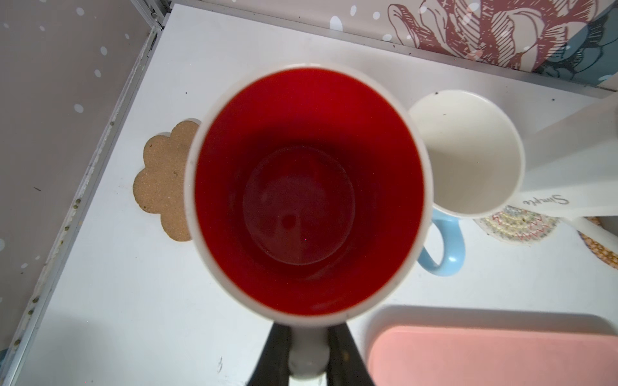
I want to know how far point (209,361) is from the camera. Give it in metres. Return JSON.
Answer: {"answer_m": 0.212}
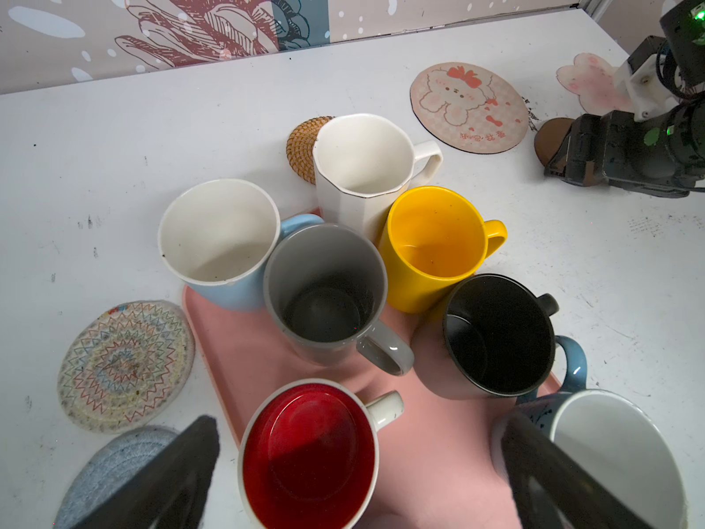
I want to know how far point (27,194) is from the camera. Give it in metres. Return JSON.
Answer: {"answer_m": 0.328}
